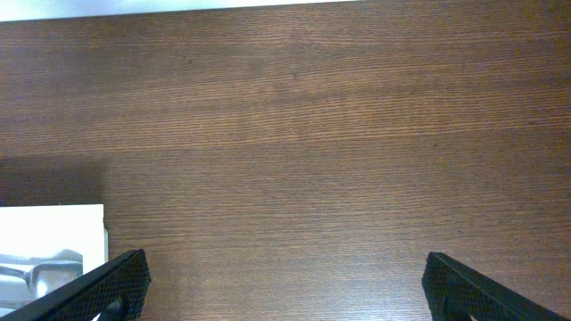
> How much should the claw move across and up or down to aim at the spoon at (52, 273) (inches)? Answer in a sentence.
Aligning the claw with the spoon at (52, 273) in the gripper's own frame takes 9.0 inches left and 5.9 inches down.
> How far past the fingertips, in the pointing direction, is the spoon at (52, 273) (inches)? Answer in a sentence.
The gripper's remaining advance to be level with the spoon at (52, 273) is 5.4 inches.
